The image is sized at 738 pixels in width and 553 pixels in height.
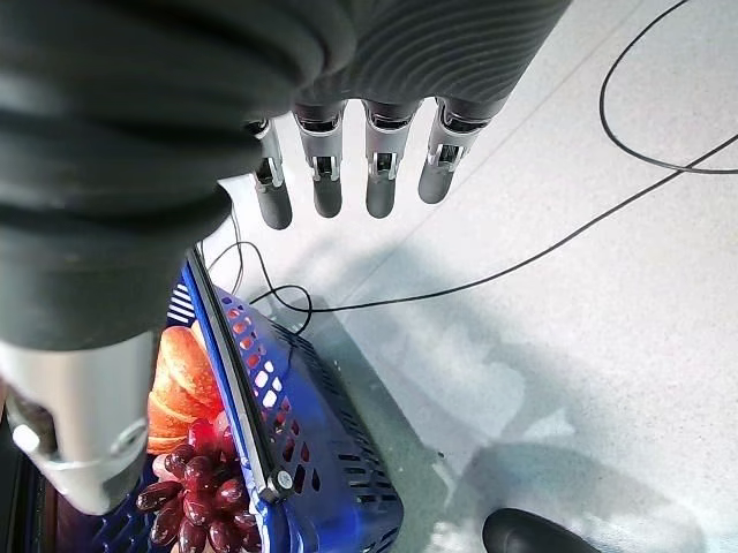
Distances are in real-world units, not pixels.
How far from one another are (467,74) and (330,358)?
696 millimetres

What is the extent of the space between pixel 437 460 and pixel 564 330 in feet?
0.92

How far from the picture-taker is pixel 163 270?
0.06m

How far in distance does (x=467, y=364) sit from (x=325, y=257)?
1.405 ft

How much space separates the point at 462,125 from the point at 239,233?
1049mm

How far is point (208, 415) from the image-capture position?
49.1 centimetres

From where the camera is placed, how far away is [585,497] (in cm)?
47.2

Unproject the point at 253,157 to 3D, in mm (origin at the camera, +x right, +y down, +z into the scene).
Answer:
(-18, -26, 69)

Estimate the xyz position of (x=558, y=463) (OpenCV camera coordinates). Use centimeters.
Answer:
(28.2, 22.6, 49.9)

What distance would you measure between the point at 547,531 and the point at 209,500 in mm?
392

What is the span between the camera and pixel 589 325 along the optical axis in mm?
545

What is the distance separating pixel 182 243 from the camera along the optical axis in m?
0.06

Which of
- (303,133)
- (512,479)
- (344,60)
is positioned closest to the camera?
(344,60)

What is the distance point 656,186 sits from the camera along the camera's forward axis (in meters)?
0.58

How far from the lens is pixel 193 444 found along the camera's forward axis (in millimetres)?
324

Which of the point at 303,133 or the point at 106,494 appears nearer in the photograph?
the point at 106,494

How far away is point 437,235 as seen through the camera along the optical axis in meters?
0.74

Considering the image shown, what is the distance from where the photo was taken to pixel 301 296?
0.87m

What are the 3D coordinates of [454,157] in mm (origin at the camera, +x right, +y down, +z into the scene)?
(49, -65, 172)

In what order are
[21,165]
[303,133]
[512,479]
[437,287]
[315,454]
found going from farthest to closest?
[437,287] > [512,479] > [315,454] > [303,133] > [21,165]

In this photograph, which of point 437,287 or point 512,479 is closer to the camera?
point 512,479

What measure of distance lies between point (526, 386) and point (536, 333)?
8.5 cm

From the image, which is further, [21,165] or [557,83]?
[557,83]
